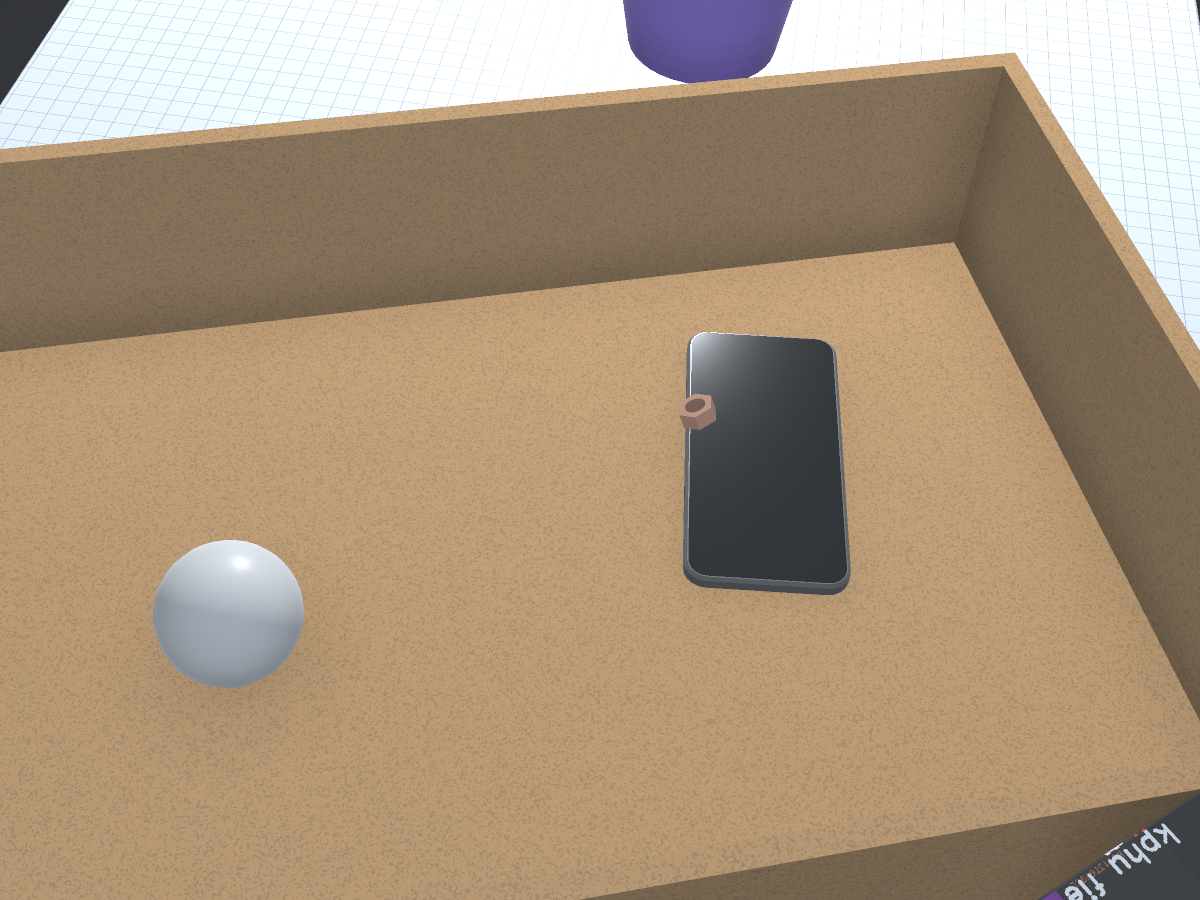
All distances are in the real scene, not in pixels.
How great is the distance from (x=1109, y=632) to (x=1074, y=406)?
11.4 cm

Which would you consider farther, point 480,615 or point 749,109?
point 749,109

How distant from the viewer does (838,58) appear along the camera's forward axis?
0.983 meters

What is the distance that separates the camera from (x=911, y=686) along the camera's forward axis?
684 millimetres

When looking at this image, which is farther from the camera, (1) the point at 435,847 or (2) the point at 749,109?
(2) the point at 749,109

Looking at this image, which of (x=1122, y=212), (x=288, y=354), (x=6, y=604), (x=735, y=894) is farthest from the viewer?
(x=1122, y=212)

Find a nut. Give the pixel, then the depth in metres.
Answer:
(697, 411), 0.757 metres

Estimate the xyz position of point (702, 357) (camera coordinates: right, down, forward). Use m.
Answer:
(0.052, -0.047, 0.796)

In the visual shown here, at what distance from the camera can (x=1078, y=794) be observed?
0.521 meters

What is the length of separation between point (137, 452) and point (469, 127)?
0.726ft

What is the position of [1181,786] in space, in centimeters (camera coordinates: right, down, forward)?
(19.4, 11.2, 52.5)

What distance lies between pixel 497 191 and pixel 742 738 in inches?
11.62

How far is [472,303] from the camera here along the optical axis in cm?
82.6

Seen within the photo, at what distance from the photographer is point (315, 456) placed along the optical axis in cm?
75.5

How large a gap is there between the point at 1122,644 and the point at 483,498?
11.70 inches

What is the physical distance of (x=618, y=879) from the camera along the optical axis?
1.626 feet

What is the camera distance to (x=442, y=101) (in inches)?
37.02

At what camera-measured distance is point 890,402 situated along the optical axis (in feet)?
2.597
